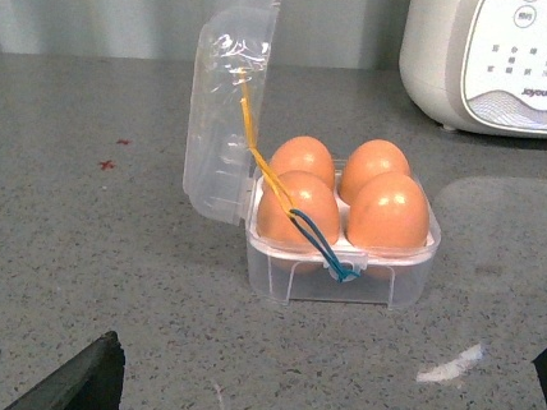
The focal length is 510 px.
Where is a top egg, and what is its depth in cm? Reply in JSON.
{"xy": [378, 156], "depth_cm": 28.8}
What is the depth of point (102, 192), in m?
0.36
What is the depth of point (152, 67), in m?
0.65
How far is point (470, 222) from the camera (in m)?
0.35
